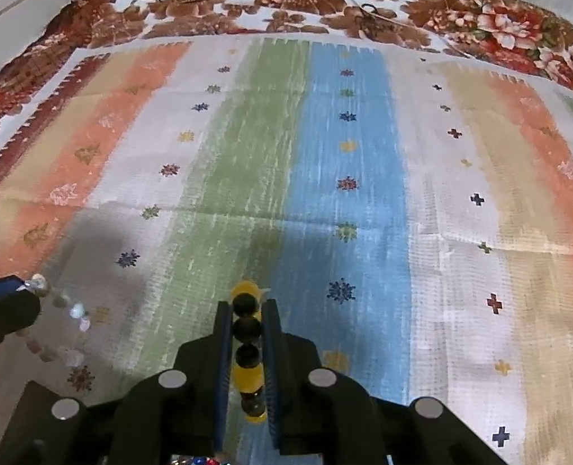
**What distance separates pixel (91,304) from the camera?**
26.3 cm

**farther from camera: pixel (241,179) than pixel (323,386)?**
yes

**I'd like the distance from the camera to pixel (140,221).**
32.1 cm

